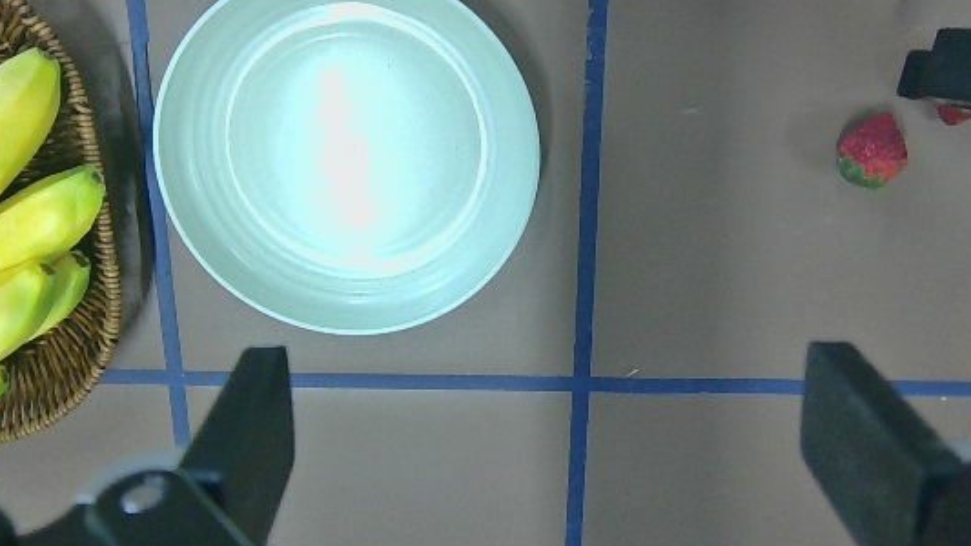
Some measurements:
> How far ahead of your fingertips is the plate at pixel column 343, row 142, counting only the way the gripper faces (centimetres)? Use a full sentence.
For the fingertips to be even with the plate at pixel column 343, row 142, the arm must advance 29.1 cm.
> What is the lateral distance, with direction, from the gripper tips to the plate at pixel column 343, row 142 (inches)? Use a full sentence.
Lining my fingers up with the plate at pixel column 343, row 142 takes a sideways move of 3.6 in left.
